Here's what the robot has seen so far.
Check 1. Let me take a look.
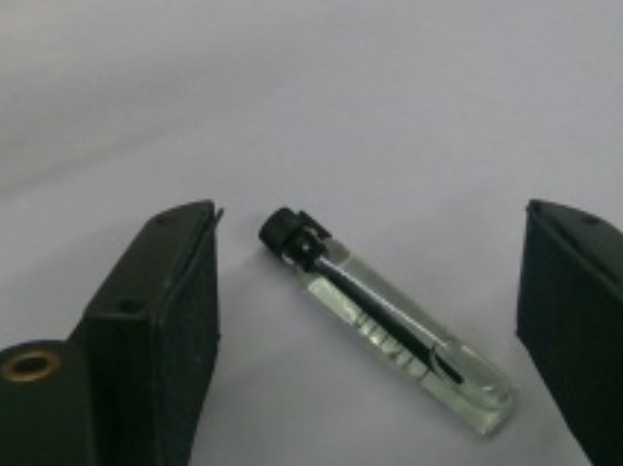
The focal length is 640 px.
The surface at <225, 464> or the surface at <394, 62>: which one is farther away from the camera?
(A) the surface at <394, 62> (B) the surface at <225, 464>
A
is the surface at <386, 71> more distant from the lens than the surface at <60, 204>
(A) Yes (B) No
A
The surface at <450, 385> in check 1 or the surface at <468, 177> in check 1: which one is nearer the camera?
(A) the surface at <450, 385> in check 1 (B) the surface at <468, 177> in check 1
A
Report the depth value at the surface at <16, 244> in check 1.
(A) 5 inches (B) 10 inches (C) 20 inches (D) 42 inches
A
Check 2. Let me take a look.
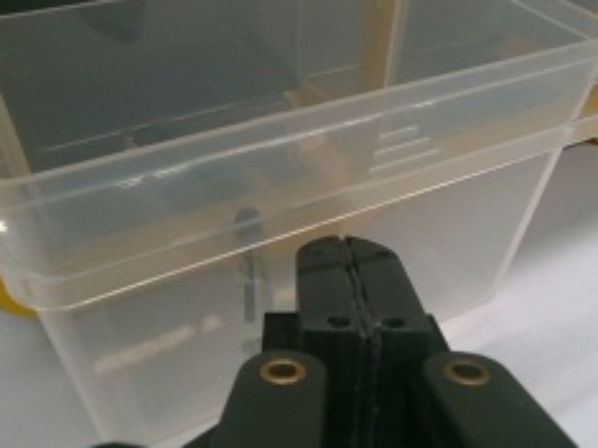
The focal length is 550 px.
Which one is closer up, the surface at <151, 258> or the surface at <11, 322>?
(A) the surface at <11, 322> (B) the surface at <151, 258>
B
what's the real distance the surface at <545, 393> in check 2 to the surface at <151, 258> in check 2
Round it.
6 inches
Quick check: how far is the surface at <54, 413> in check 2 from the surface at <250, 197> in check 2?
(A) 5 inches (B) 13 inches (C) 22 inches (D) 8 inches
A
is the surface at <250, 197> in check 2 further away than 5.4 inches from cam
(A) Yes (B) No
B
